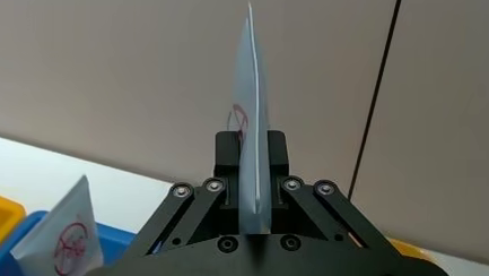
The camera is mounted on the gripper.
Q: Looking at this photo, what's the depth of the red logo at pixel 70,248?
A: 0.309 m
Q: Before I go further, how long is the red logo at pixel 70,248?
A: 0.037 m
